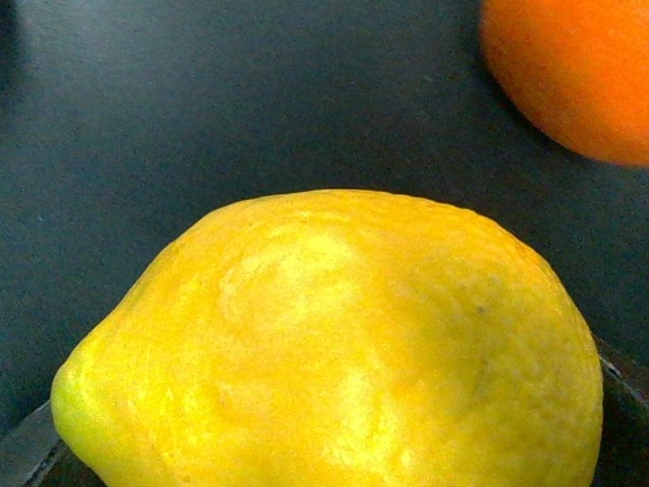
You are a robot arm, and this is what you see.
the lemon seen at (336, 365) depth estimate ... 0.060 m
